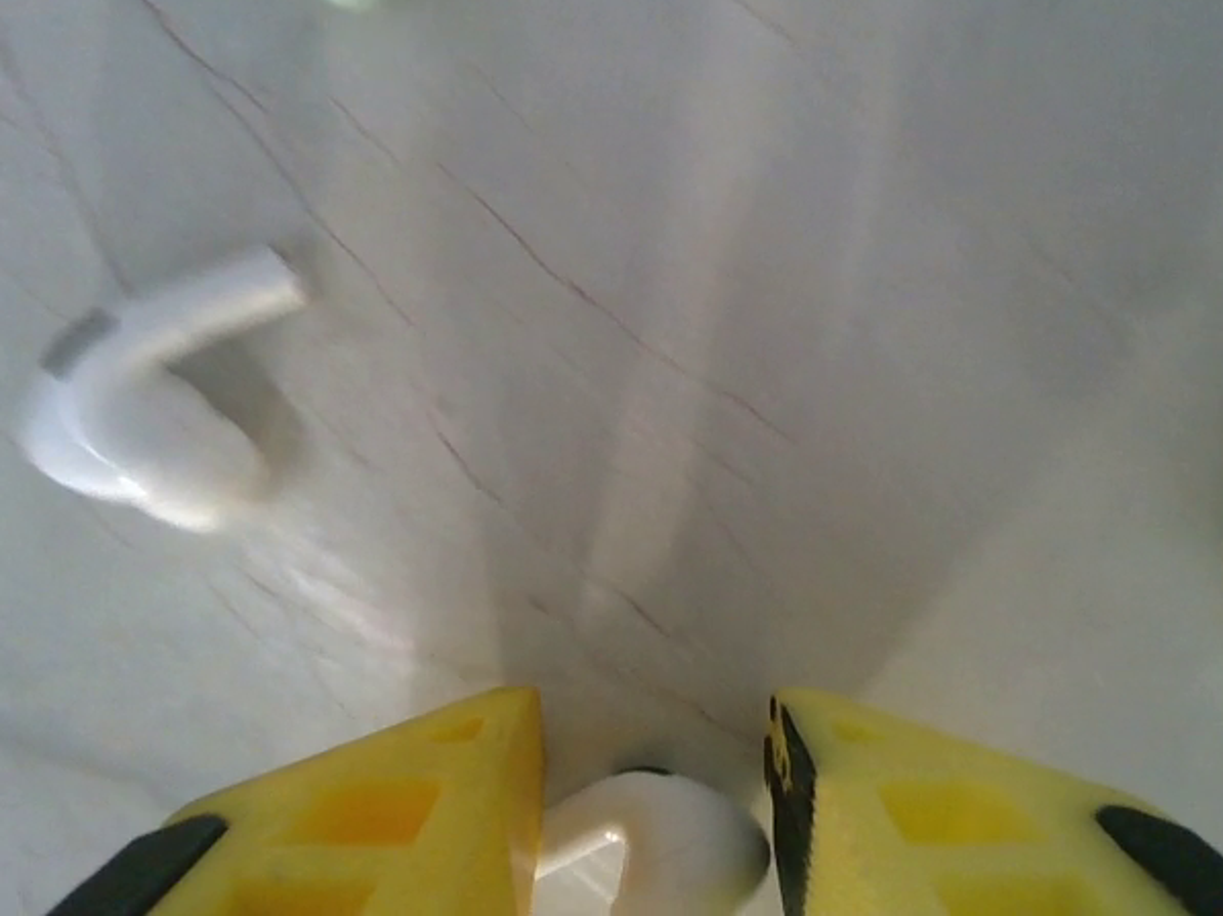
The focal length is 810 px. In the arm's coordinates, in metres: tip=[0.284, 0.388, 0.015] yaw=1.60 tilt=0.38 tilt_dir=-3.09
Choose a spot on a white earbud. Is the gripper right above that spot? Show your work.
White earbud: pixel (654, 845)
Where the gripper would land: (658, 725)
Gap right in the picture ~ 0.000 m
Gap up in the picture ~ -0.012 m
Picture right, in the arm's axes = (cos(yaw), sin(yaw)) = (cos(1.60), sin(1.60)) = (-0.029, 1.000)
Picture up, in the arm's axes = (-sin(yaw), cos(yaw)) = (-1.000, -0.029)
Move = gap right * picture right + gap up * picture up = 0.000 * (-0.029, 1.000) + (-0.012) * (-1.000, -0.029) = (0.012, 0.000) m
Goal = tip + move = (0.284, 0.388) + (0.012, 0.000) = (0.296, 0.388) m
Length of the move = sqrt(0.012**2 + 0.000**2) = 0.012 m
Lined up (within 0.02 m)? 0.012 < 0.02, so yes
